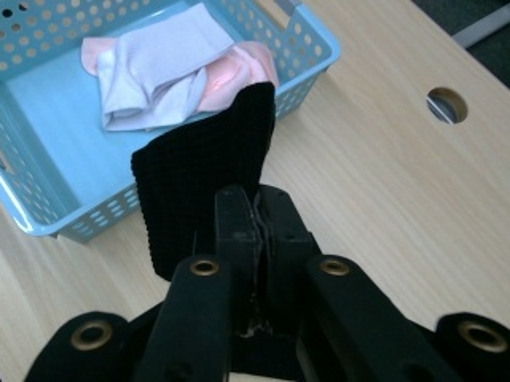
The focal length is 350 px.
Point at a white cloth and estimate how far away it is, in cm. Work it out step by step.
Location: (150, 70)
Endpoints: (103, 98), (230, 46)
Size in pixels = √((230 − 103)² + (98 − 46)²) = 137 px
Physical size ≈ 13.6 cm
Distance from the camera = focal length × physical size / size in pixels = 350 × 13.6 / 137 = 34.7 cm
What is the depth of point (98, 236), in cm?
31.0
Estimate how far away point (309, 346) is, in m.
0.07
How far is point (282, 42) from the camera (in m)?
0.35
